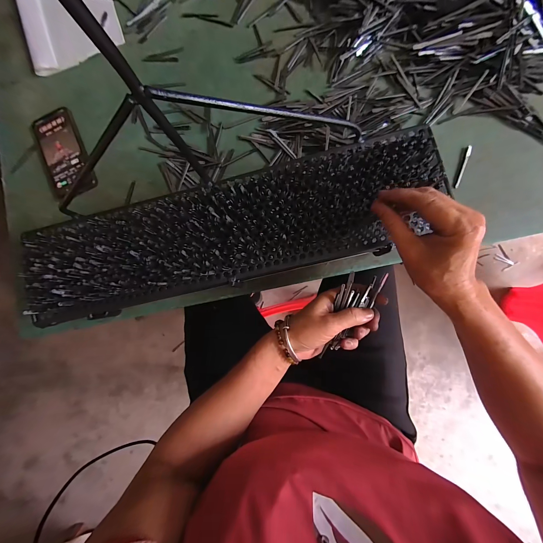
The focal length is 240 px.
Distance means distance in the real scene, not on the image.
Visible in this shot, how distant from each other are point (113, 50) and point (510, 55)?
20.32 inches

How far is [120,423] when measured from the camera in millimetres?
1018

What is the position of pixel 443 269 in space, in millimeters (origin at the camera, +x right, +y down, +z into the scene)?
(158, -2, 217)

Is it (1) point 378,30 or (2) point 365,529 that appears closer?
(2) point 365,529

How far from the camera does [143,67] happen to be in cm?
43.0

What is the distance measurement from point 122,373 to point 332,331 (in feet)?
3.76

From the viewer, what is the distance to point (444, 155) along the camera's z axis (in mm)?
370

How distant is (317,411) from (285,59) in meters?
0.56

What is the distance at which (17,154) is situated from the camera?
0.44 meters

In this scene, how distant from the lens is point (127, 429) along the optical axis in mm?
1018

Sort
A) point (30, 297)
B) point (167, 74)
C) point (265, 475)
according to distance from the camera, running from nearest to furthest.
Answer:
1. point (265, 475)
2. point (30, 297)
3. point (167, 74)

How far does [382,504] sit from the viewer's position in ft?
0.64

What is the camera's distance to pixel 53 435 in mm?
1145

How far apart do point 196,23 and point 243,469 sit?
67.8 cm

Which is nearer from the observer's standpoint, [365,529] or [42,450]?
[365,529]

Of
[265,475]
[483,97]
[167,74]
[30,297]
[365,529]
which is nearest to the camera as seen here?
[365,529]

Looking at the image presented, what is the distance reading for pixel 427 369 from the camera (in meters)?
0.90

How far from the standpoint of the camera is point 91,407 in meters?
1.08

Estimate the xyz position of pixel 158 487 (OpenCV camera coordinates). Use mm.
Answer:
(-113, 216, 237)

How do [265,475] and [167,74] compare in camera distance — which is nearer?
[265,475]

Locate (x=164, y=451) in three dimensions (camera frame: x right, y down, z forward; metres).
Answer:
(-0.122, 0.204, 0.269)

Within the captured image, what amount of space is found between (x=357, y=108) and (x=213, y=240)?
1.031 feet

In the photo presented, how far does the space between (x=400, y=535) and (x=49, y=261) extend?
485mm
